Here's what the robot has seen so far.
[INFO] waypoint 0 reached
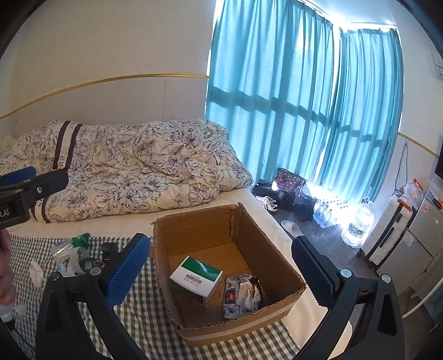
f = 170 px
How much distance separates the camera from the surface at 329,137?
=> It's about 180.1 cm away.
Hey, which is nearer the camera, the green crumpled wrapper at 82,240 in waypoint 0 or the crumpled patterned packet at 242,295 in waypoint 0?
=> Pretty sure it's the crumpled patterned packet.
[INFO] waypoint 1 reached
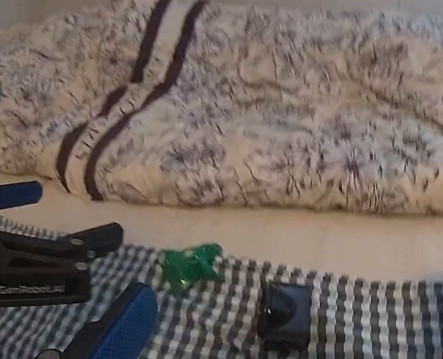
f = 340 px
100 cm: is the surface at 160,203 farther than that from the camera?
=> No
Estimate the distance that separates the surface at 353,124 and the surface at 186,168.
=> Close to 27.6 cm.
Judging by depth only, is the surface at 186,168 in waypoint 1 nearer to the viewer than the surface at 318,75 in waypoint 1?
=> Yes
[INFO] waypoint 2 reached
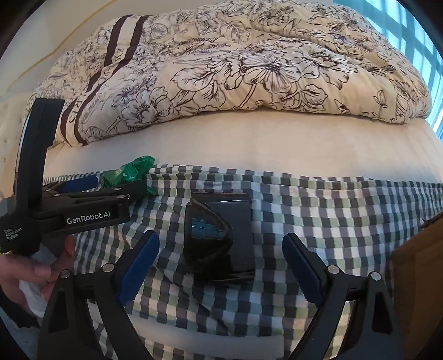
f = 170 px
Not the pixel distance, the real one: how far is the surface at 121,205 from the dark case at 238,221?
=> Roughly 8.6 cm in a straight line.
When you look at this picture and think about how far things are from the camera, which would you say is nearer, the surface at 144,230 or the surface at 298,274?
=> The surface at 298,274 is in front.
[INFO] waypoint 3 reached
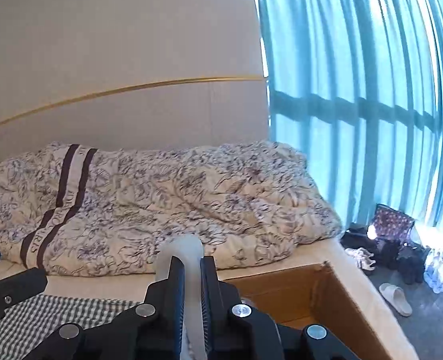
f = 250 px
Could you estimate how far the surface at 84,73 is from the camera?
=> It's 119.5 cm away.
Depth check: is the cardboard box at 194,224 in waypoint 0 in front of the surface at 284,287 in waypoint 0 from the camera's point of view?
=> No
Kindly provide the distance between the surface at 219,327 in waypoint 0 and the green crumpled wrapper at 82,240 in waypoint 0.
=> I'd say 48.8 cm.
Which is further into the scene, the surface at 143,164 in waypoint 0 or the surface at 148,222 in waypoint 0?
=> The surface at 143,164 in waypoint 0 is the farther one.
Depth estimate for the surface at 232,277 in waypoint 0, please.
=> Somewhere near 37.5 cm.
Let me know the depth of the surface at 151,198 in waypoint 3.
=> It's about 90.2 cm away.
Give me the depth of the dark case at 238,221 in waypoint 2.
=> Its depth is about 11.6 cm.
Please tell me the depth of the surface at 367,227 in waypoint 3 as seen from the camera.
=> 169.9 cm from the camera.
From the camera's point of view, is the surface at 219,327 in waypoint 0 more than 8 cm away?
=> Yes
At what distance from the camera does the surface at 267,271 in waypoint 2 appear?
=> Somewhere near 11.7 cm.
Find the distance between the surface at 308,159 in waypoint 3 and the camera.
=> About 149.4 cm from the camera.
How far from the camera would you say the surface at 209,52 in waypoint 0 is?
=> Looks like 101.1 cm.
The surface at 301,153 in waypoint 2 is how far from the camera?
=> Maybe 18.5 cm.
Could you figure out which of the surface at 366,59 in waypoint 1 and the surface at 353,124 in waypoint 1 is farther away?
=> The surface at 366,59 in waypoint 1.
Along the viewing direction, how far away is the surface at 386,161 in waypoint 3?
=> Around 155.4 cm.
